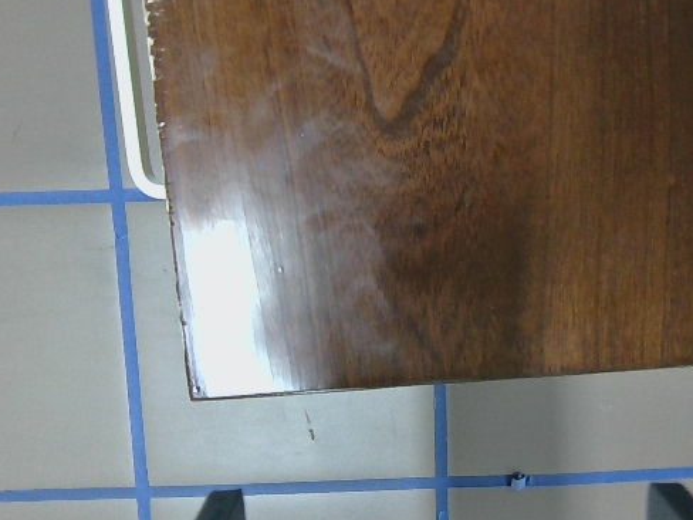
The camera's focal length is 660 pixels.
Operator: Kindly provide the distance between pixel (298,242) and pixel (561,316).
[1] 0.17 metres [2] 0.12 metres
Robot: [2] 0.12 metres
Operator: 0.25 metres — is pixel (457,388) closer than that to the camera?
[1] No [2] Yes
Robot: [1] No
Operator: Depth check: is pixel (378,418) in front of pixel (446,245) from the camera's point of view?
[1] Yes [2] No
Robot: [2] No
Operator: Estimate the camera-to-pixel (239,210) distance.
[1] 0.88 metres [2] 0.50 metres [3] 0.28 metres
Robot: [3] 0.28 metres
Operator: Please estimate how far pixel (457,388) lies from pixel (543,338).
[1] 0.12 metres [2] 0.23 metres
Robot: [2] 0.23 metres
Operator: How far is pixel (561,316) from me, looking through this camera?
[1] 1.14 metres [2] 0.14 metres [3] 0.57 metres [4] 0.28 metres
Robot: [4] 0.28 metres
